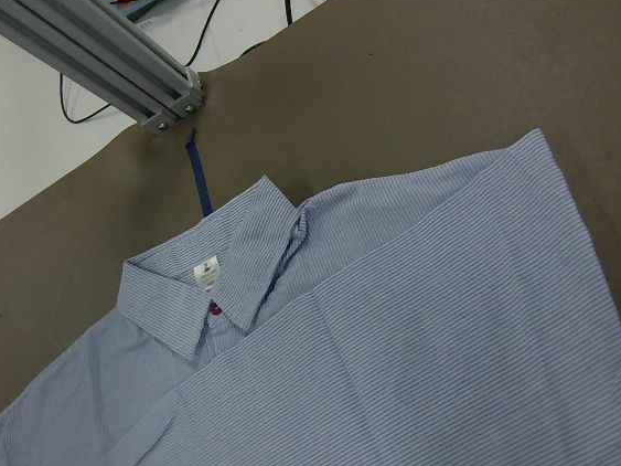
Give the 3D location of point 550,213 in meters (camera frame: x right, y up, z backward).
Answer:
(0.150, 0.012, -0.317)

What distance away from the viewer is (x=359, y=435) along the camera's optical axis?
339 millimetres

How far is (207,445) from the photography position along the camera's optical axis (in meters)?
0.389

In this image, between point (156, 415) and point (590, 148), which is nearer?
point (590, 148)

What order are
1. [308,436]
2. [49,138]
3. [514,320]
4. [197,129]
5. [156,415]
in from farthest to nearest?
[49,138] → [197,129] → [156,415] → [308,436] → [514,320]

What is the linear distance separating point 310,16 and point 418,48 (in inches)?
4.51

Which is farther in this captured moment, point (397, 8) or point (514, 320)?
point (397, 8)

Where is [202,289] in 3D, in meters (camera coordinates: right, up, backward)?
(-0.092, -0.048, -0.435)

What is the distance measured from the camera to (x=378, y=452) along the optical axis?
1.084 feet

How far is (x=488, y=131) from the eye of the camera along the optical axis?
36.1cm

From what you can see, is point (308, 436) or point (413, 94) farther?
point (413, 94)

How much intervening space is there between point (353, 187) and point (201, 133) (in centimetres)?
17.4

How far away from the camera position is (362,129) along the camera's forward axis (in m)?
0.407

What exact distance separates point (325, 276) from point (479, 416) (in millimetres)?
142

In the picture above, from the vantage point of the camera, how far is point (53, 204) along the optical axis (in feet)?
1.820

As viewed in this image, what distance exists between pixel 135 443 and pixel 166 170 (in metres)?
0.244

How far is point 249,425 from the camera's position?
37.7 centimetres

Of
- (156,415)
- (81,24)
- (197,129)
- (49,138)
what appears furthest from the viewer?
(49,138)

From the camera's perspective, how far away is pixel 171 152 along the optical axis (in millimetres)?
493

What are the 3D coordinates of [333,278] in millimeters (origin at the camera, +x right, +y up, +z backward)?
(17, -34, -380)

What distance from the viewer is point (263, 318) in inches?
15.60

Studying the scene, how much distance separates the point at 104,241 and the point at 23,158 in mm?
387

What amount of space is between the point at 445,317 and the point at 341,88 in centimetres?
20.8
